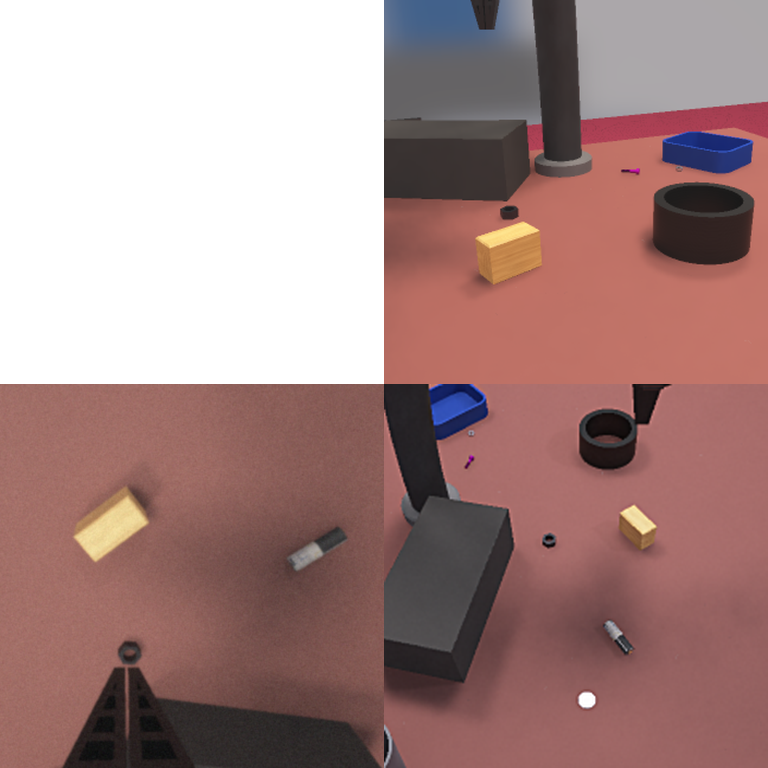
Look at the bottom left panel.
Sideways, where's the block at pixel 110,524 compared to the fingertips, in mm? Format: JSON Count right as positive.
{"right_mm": -10}

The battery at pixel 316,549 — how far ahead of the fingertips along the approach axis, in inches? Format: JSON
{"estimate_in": 8.1}

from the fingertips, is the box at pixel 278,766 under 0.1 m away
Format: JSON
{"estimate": false}

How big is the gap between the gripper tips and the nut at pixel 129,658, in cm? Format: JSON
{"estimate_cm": 24.3}

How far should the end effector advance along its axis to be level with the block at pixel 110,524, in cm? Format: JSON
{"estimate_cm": 17.4}

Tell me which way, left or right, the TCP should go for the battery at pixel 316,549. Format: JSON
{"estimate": "right"}

